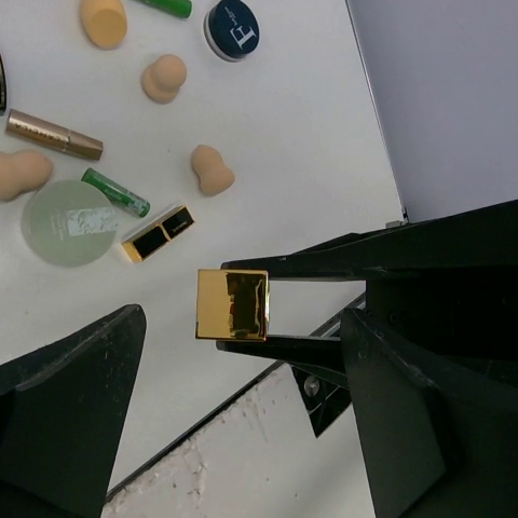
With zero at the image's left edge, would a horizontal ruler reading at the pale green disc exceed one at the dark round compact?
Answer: no
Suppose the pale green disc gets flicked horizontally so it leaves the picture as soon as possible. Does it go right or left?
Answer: left
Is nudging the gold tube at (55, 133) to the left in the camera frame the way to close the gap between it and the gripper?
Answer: no
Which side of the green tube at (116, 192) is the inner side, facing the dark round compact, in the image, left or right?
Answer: right
